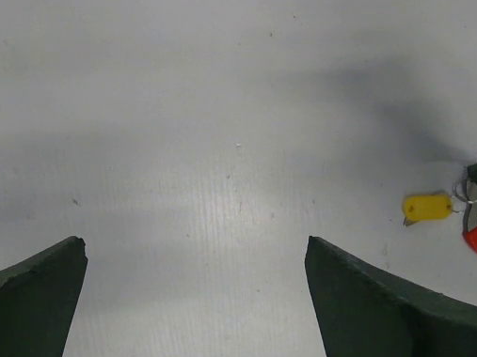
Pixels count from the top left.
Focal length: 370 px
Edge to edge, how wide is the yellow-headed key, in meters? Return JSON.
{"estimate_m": 0.023}
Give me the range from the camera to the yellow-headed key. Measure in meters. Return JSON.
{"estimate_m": 0.328}
